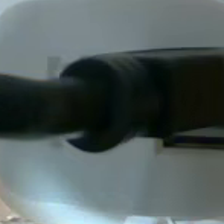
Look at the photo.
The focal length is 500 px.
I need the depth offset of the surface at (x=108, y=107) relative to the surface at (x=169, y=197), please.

-3.8 cm

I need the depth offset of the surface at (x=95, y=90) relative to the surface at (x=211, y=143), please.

-3.5 cm

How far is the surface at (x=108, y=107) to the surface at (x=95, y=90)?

0.2 cm

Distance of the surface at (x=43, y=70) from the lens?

8.4 cm

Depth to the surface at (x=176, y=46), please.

7.5 cm

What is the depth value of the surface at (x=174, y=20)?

7.4 cm

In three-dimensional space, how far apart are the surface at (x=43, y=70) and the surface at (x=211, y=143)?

2.9 cm

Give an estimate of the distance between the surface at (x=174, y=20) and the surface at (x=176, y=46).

0.4 cm

